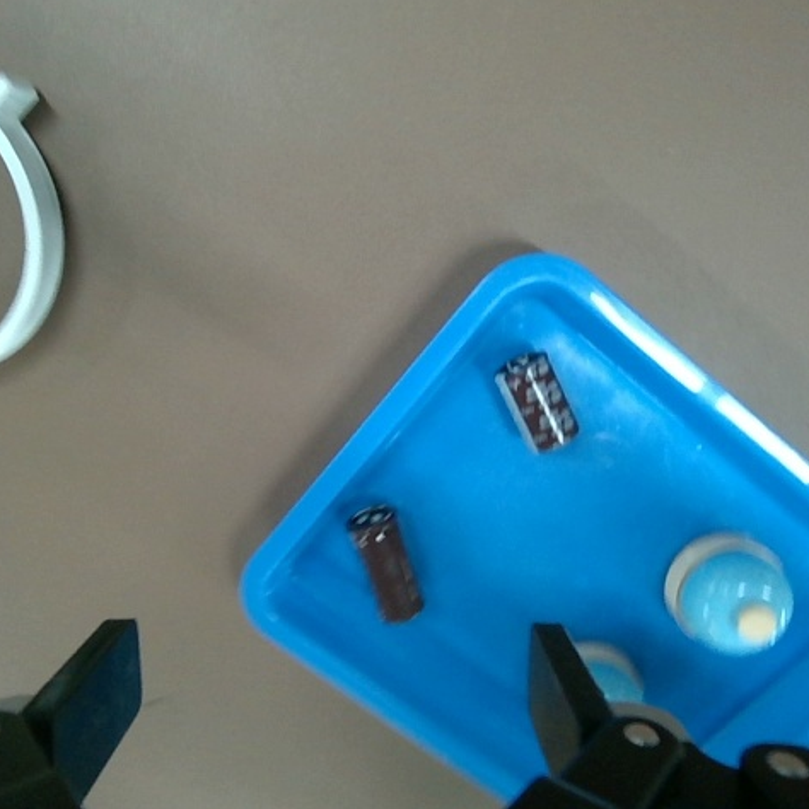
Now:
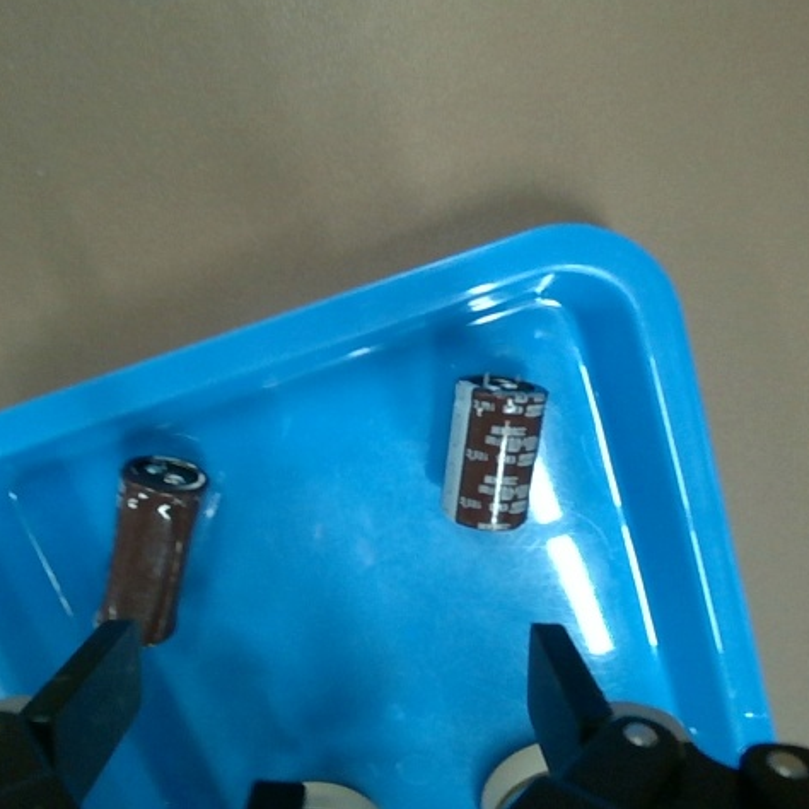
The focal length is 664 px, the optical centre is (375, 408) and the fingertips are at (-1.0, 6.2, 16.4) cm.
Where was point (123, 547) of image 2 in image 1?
[371, 569]
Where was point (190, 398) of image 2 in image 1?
[361, 471]
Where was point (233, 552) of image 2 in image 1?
[430, 539]
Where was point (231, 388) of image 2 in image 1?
[378, 453]
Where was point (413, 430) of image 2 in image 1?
[488, 416]
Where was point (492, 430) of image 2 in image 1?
[527, 393]
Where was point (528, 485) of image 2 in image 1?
[567, 408]
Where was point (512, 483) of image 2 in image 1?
[557, 413]
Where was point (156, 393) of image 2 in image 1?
[343, 479]
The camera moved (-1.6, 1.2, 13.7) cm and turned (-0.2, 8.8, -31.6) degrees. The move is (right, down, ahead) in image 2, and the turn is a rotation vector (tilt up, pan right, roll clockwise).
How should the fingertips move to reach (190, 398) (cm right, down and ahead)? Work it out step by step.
Same point in image 1: (361, 471)
Lens distortion: small
Corrected for the turn = (361, 471) rotated by (0.2, -8.8, 31.6) degrees = (232, 425)
Shift in x = 232 − 190 = 42 px
Pixels from centre = 232 − 375 = -143 px
Depth = (focal length × move right − pixels from centre × move ahead) / shift = (664 × (-1.6) − (-143) × 13.7) / 42 = (-1062.4 − (-1959.1)) / 42 = 896.7 / 42 = 21.4 cm
Right of the camera = (x − centre x) × depth / focal length = (190 − 375) × 21.4 / 664 = -6.0 cm
Down from the camera = (y − centre y) × depth / focal length = (398 − 408) × 21.4 / 664 = -0.3 cm
From the fingertips = (right, down, depth) − fingertips = (-6.0, -0.3, 21.4) − (-1.0, 6.2, 16.4) = (-5.0, -6.5, 5.0) cm
Is that point where the fingertips would close? no
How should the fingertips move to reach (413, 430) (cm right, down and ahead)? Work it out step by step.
Same point in image 1: (488, 416)
Lens distortion: small
Corrected for the turn = (488, 416) rotated by (0.2, -8.8, 31.6) degrees = (370, 444)
Shift in x = 370 − 413 = -43 px
Pixels from centre = 370 − 375 = -5 px
Depth = (focal length × move right − pixels from centre × move ahead) / shift = (664 × (-1.6) − (-5) × 13.7) / (-43) = (-1062.4 − (-68.5)) / (-43) = -993.9 / (-43) = 23.1 cm
Right of the camera = (x − centre x) × depth / focal length = (413 − 375) × 23.1 / 664 = 1.3 cm
Down from the camera = (y − centre y) × depth / focal length = (430 − 408) × 23.1 / 664 = 0.8 cm
From the fingertips = (right, down, depth) − fingertips = (1.3, 0.8, 23.1) − (-1.0, 6.2, 16.4) = (2.3, -5.4, 6.7) cm
Is that point where the fingertips would close? no
